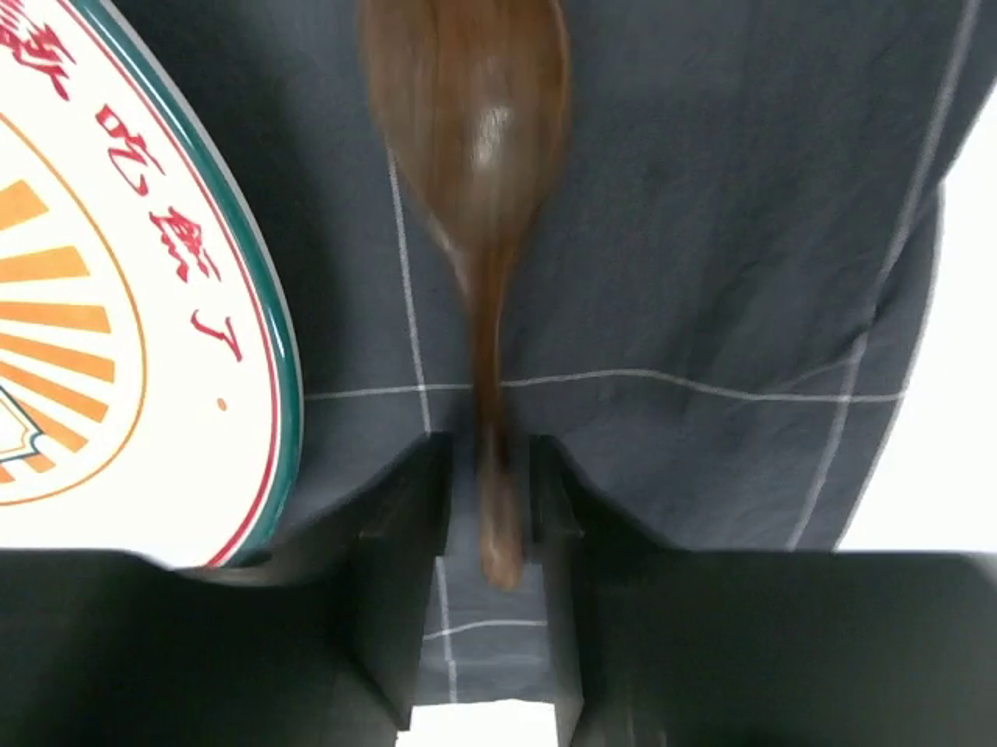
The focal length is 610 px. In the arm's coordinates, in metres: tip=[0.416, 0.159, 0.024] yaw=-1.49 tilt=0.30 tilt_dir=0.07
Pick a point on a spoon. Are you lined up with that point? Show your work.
Spoon: pixel (468, 109)
Spot straight below the gripper: (488, 444)
Offset right in the picture ≈ -0.002 m
Offset up in the picture ≈ 0.077 m
Picture right, in the arm's axes = (cos(yaw), sin(yaw)) = (cos(-1.49), sin(-1.49)) = (0.081, -0.997)
Picture up, in the arm's axes = (-sin(yaw), cos(yaw)) = (0.997, 0.081)
Move = offset right · picture right + offset up · picture up = -0.002 · (0.081, -0.997) + 0.077 · (0.997, 0.081) = (0.077, 0.008) m
Goal = tip + move = (0.416, 0.159) + (0.077, 0.008) = (0.493, 0.167) m
Length of the move = √(0.077² + 0.008²) = 0.077 m
Lined up (within 0.02 m)? 0.077 ≥ 0.02, so no
